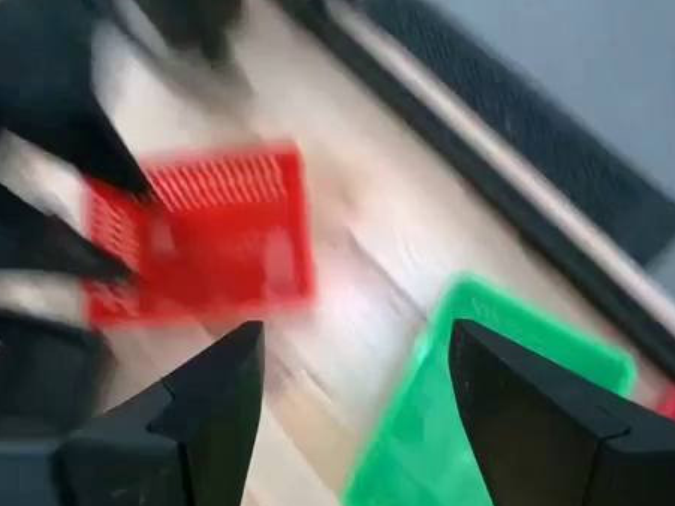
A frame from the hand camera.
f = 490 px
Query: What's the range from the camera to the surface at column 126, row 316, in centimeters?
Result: It's about 35.2 centimeters away.
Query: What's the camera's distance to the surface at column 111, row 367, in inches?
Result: 14.2 inches or so.
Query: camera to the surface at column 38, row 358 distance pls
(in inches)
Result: It's roughly 14.2 inches from the lens.
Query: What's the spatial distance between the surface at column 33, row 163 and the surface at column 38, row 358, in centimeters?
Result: They're about 17.5 centimeters apart.
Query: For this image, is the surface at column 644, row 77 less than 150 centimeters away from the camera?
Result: yes
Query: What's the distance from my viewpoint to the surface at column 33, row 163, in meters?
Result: Maybe 0.416 meters.
